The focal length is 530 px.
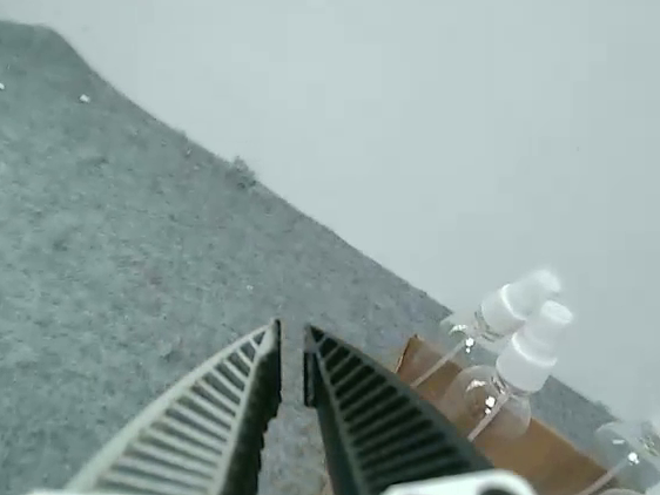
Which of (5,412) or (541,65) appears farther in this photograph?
(541,65)

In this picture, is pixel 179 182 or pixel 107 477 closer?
pixel 107 477

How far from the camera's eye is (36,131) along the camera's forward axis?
44.2cm

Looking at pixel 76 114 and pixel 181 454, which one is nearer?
pixel 181 454

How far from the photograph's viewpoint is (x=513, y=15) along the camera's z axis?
1.445ft

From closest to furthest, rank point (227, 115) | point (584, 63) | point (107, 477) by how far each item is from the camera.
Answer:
point (107, 477) < point (584, 63) < point (227, 115)

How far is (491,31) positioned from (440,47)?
0.04m

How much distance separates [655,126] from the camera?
422 mm

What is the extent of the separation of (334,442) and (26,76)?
0.52 metres

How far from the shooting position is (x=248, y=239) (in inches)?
17.87

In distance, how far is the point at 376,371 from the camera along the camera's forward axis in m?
0.11

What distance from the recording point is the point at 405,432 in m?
0.09

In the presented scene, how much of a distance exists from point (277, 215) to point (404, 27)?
0.21m

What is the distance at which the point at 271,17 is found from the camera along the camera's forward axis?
0.53 metres

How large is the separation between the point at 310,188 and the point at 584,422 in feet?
1.20

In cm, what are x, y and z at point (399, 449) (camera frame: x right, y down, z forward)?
(1.2, 3.5, 9.1)

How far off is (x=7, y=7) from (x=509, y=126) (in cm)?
60.3

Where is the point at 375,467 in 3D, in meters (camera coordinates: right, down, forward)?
(0.008, 0.037, 0.088)

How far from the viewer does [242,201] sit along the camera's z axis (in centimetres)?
49.5

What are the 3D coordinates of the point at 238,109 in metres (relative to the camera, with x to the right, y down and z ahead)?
(-0.099, -0.150, 0.584)

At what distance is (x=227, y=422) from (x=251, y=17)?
51.9cm

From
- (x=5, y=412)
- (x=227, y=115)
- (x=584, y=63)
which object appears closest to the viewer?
(x=5, y=412)

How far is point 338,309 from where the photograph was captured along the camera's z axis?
441 mm
